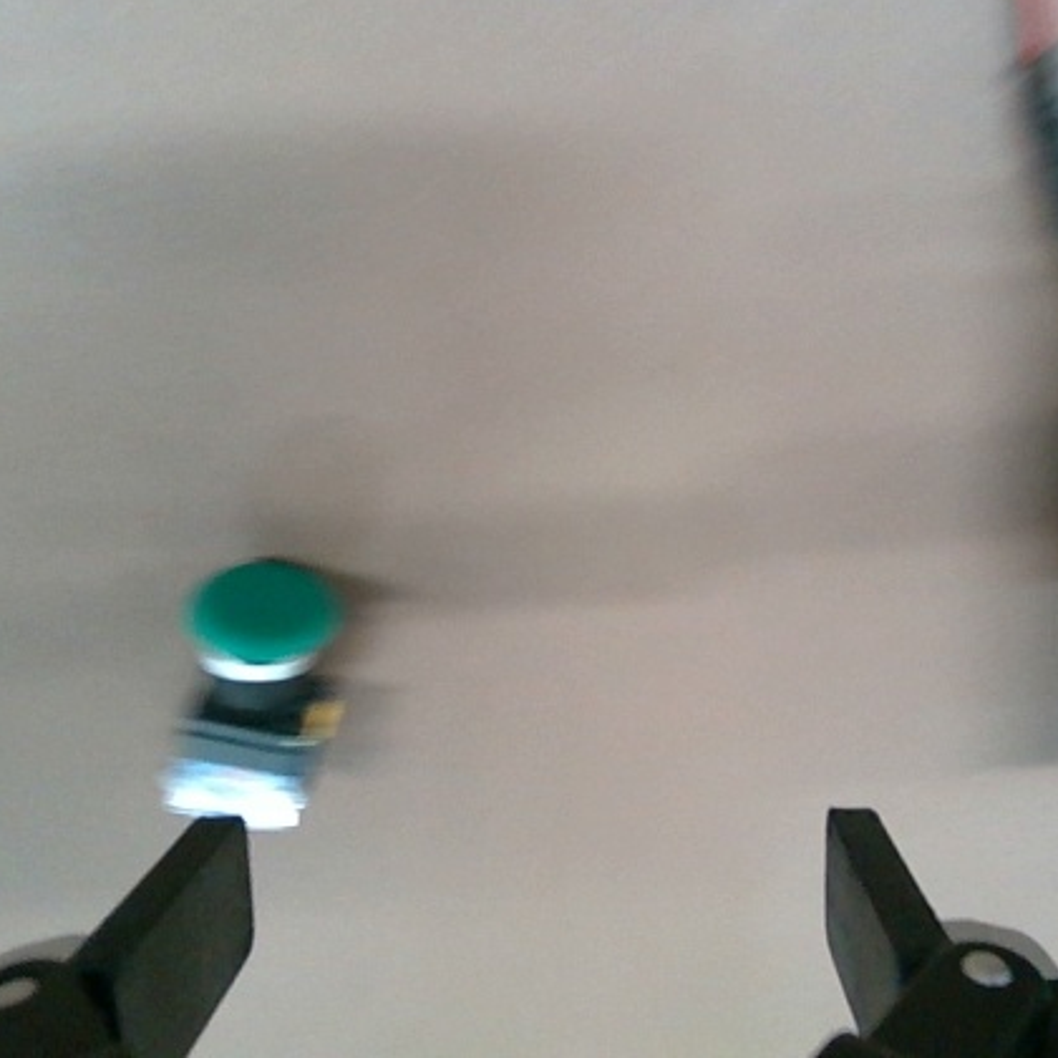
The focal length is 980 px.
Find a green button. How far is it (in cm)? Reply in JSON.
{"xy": [270, 610], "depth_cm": 27.0}
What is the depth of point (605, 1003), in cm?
36.7
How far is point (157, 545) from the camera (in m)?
0.286
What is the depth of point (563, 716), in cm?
31.0
